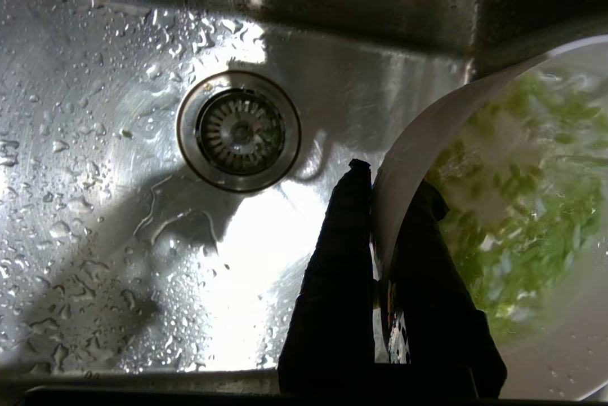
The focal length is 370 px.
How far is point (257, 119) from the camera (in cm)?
36.3
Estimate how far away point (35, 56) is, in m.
0.30
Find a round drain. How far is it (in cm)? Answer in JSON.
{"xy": [238, 126], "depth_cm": 36.1}
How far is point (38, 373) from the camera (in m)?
0.38
